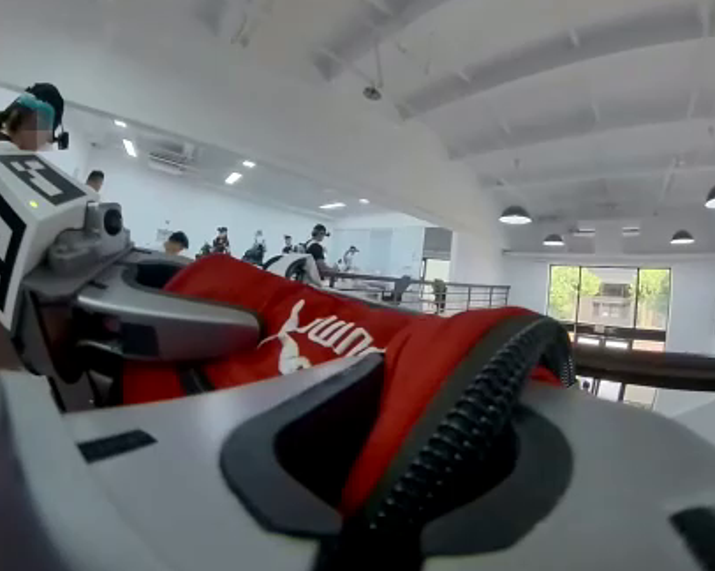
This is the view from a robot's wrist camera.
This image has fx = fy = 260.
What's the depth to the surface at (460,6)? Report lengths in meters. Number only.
1.527
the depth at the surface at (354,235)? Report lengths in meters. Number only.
6.689
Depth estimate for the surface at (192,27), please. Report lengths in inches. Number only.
76.6
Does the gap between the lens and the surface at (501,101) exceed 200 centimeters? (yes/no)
yes
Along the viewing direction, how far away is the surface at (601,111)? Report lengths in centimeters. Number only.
231.5
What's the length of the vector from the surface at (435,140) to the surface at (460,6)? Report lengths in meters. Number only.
2.962
